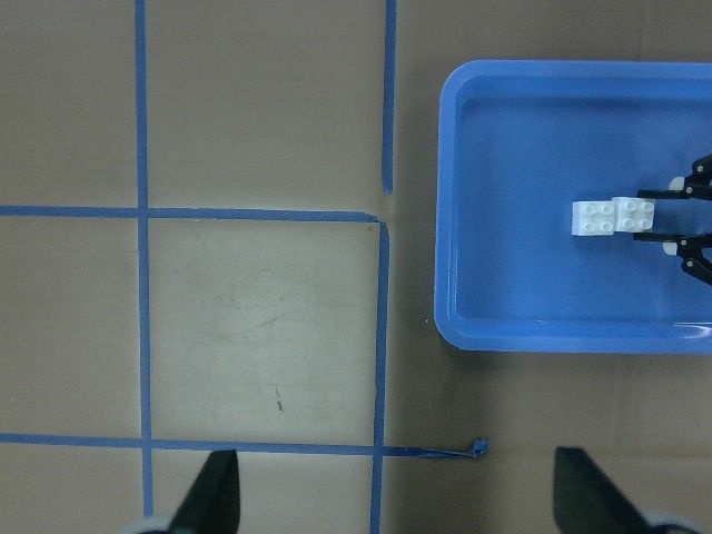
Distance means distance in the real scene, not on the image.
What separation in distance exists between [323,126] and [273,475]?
360mm

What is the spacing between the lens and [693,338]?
0.483 metres

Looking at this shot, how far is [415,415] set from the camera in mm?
528

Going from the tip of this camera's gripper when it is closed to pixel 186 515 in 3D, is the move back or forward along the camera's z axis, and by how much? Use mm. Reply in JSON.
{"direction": "back", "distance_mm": 49}

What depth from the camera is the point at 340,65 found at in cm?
49.4

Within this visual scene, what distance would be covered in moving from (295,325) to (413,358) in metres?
0.124

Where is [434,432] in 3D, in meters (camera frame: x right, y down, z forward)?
(0.077, 0.167, 0.529)

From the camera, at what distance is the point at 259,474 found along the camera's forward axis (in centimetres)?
53.8

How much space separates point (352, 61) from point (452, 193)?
160 mm

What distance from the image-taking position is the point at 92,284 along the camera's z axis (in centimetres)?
52.1

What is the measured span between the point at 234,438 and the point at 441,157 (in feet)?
1.150

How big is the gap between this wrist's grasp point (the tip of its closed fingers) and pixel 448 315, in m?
0.333

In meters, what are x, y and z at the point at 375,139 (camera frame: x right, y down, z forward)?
(0.016, -0.126, 0.501)

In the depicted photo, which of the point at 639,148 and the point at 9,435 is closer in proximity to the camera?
the point at 639,148

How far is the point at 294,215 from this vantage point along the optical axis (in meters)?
0.509

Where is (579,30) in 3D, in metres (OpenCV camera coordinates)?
(0.208, -0.225, 0.486)

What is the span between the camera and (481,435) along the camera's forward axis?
0.528 m

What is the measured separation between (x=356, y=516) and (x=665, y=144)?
1.586 ft

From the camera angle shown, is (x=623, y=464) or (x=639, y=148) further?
(x=623, y=464)

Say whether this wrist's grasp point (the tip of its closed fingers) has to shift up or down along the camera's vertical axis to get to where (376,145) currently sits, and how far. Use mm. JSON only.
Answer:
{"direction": "up", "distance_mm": 178}

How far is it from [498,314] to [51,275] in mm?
452

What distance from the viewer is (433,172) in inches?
19.78

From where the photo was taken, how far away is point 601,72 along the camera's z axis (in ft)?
1.498

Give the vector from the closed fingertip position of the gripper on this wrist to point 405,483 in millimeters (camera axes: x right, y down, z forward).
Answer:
(36, 165, 375)
